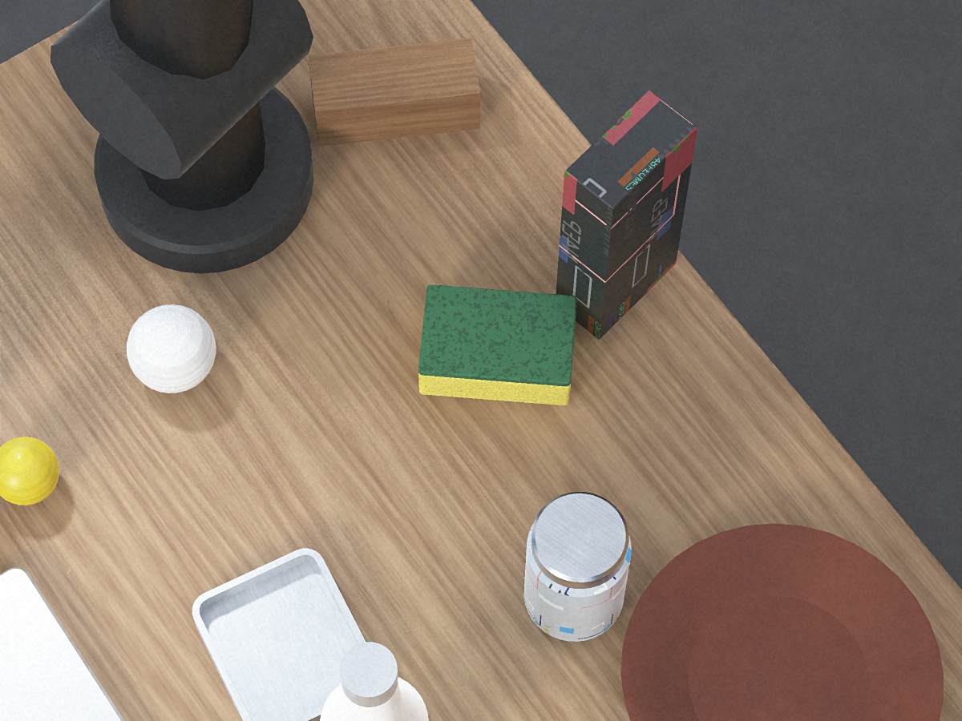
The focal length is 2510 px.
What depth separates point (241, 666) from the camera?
153.9 centimetres

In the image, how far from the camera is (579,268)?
5.186 feet

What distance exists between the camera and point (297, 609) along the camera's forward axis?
1556mm

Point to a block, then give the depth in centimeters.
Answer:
[395, 91], 167.0 centimeters

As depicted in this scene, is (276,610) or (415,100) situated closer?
(276,610)

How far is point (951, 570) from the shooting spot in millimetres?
2321

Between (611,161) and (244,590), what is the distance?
35.1cm

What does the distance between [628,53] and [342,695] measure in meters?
1.347

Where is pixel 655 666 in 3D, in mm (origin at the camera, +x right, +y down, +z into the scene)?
(106, 187, 1530)

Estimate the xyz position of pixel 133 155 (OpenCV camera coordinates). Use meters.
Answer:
(-0.216, -0.127, 1.560)

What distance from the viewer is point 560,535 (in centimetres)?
146.9

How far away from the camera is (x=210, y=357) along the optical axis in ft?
5.234

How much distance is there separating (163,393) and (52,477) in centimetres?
9.9

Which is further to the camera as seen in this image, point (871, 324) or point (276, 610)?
point (871, 324)

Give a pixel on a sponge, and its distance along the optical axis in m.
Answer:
[497, 344], 1.599 m

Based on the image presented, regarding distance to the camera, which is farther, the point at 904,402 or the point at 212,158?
the point at 904,402

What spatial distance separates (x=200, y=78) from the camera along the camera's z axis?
4.896 feet

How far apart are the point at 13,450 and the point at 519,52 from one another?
44.12 inches

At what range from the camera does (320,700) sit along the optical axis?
1.530 meters
